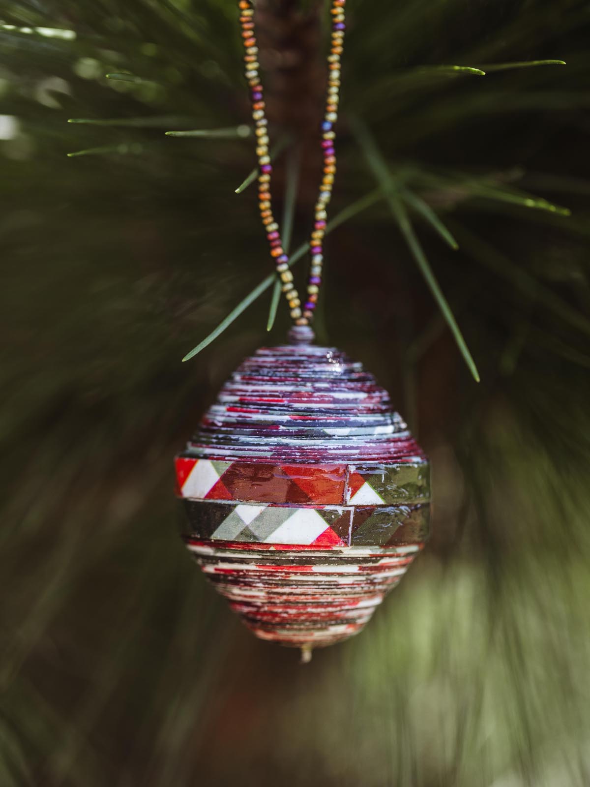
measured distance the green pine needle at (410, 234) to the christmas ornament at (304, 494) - 5.6 centimeters.
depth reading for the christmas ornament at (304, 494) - 20.7 centimeters.
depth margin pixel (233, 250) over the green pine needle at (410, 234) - 5.7 centimeters.
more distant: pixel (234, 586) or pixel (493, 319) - Pixel (493, 319).
